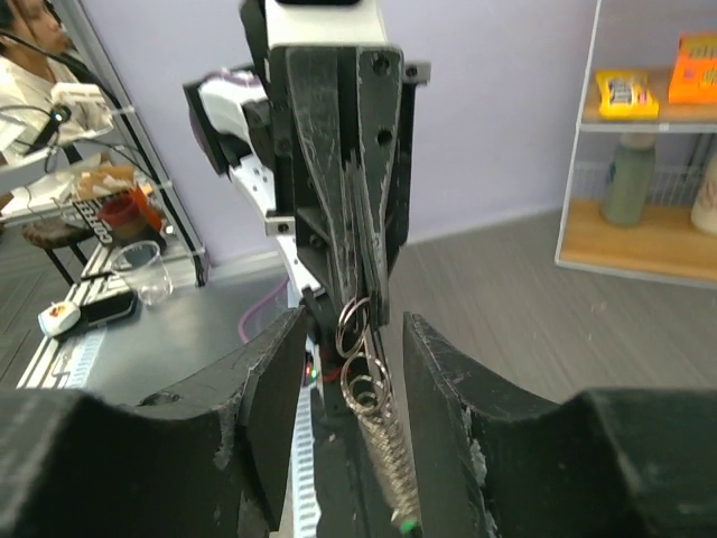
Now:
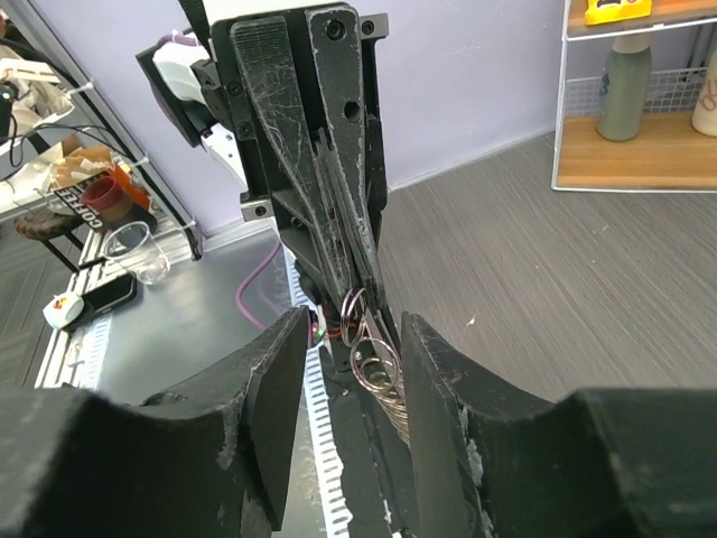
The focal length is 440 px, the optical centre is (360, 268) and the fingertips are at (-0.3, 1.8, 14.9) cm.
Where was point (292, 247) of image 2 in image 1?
[307, 264]
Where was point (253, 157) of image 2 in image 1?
[285, 174]
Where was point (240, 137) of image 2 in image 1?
[277, 152]
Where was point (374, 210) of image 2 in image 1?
[392, 242]
